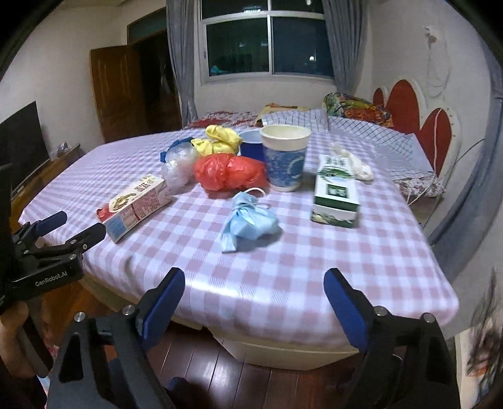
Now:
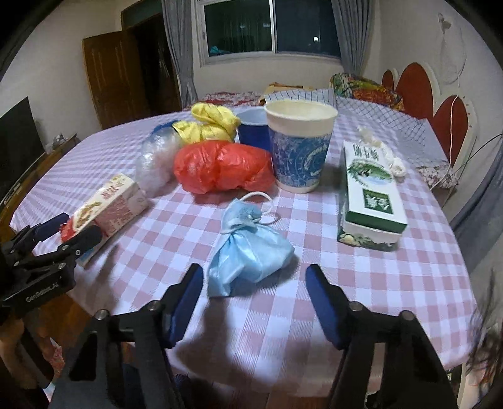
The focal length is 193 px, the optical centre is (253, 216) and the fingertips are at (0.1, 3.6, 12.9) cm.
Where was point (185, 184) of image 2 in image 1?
[203, 183]
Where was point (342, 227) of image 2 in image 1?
[312, 209]
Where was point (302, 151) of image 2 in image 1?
[285, 161]
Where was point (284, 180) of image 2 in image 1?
[274, 182]
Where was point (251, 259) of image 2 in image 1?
[251, 223]
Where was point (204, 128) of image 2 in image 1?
[215, 144]
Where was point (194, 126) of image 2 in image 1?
[207, 142]
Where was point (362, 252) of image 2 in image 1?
[329, 228]
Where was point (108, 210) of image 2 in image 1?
[142, 199]
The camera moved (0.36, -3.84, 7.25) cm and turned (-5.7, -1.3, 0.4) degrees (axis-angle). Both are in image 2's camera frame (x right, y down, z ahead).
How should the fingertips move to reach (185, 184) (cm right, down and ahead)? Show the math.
In image 1: (203, 183)
Lens distortion: too large to triangulate
Depth ~ 17.8 cm
Right of the camera ~ -6.7 cm
Down from the camera ~ -3.1 cm
Offset = (right, down, depth) - fingertips = (-6.7, -3.1, 17.8) - (0.1, 3.6, 12.9) = (-6.8, -6.7, 4.9) cm
Between the fingers? no
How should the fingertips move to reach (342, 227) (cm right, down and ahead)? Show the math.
In image 1: (312, 209)
Lens distortion: small
Corrected for the turn = (312, 209) rotated by (5.7, 1.3, -0.4) degrees = (317, 189)
Disparity in y = 189 - 227 = -38 px
Pixels from centre = 189 - 216 = -27 px
Depth = (focal length * move down - pixels from centre * move ahead) / disparity = (193 * (-3.84) - (-27) * 7.25) / (-38) = (-741.12 - (-195.75)) / (-38) = -545.37 / (-38) = 14.4 cm
Right of the camera ~ 7.1 cm
Down from the camera ~ 1.0 cm
Offset = (right, down, depth) - fingertips = (7.1, 1.0, 14.4) - (0.1, 3.6, 12.9) = (7.0, -2.6, 1.5) cm
Between the fingers? no
